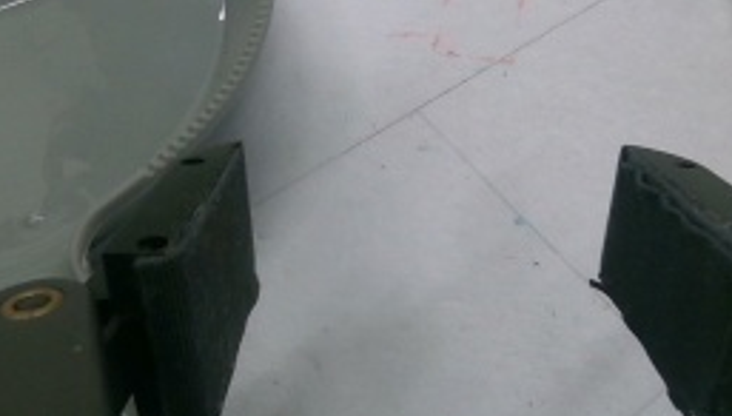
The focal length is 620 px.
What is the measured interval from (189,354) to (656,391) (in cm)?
9.9

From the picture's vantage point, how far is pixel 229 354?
9.5cm

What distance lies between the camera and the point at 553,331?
0.133 m

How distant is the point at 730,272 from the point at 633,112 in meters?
0.102

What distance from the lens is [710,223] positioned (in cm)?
7.9

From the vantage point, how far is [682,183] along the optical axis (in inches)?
3.48

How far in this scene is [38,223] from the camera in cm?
15.1

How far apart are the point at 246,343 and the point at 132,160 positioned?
0.194 feet

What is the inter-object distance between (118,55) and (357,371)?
0.374 feet

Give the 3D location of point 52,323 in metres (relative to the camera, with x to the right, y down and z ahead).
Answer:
(-0.036, 0.013, 0.071)

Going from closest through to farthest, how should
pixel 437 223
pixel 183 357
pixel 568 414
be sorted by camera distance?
pixel 183 357
pixel 568 414
pixel 437 223

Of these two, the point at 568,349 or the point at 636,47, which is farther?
the point at 636,47

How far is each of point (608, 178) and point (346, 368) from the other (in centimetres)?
8.2

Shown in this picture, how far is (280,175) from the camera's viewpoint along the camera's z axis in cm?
15.7

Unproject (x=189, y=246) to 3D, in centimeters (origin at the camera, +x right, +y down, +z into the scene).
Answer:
(-2.2, 0.5, 7.7)

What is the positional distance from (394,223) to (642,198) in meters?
0.066

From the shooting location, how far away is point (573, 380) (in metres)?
0.128

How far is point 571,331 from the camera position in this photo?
0.438ft

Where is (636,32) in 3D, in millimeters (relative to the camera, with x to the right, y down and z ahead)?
(80, -51, 181)

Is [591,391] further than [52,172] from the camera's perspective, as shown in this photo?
No

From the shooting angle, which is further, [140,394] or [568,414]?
[568,414]

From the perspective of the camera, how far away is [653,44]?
17.9 centimetres

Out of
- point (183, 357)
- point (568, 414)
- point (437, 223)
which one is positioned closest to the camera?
point (183, 357)
